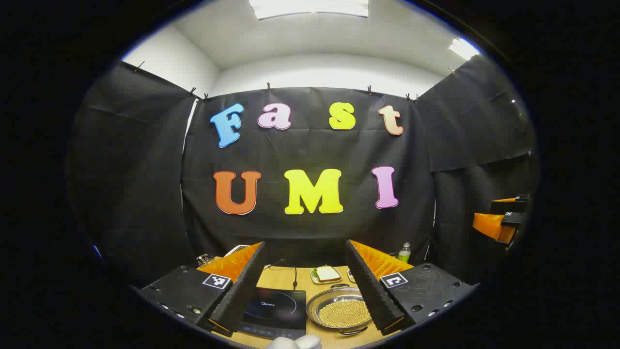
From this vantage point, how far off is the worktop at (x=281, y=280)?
Approximately 0.584 m.
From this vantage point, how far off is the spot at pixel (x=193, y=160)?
Approximately 0.814 m.
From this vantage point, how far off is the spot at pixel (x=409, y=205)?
Approximately 0.825 m.
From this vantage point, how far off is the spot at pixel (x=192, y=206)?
Approximately 0.763 m.
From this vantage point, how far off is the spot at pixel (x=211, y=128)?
Approximately 0.875 m.
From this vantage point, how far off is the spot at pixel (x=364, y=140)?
Approximately 0.937 m.
